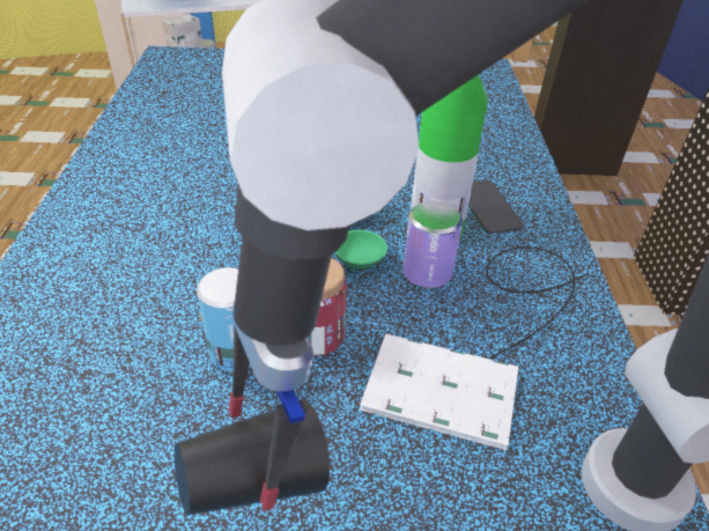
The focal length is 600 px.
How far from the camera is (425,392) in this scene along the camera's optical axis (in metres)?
0.73

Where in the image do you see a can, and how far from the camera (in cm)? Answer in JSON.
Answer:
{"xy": [431, 244], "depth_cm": 81.8}

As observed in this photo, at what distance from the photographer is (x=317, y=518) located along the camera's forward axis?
61.6 centimetres

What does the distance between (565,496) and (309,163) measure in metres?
0.54

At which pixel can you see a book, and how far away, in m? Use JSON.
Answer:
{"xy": [442, 391], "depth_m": 0.728}

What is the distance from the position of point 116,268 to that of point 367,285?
14.61 inches

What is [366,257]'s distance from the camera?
3.022ft

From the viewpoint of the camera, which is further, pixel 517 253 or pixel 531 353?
pixel 517 253

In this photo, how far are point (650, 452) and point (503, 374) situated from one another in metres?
0.21

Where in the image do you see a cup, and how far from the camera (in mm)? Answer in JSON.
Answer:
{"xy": [242, 464], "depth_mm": 437}

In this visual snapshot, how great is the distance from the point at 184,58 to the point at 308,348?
128.3 cm

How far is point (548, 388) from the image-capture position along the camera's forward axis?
75.0 cm

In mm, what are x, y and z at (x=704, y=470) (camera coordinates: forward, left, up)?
(1587, -929, -543)

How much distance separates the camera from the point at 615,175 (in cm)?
265.4

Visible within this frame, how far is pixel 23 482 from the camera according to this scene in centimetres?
63.6

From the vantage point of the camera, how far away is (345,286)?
736 millimetres

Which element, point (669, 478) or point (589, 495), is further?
point (589, 495)

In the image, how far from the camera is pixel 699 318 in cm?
46.2

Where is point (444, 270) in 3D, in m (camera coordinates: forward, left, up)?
(0.855, -0.128, -0.007)
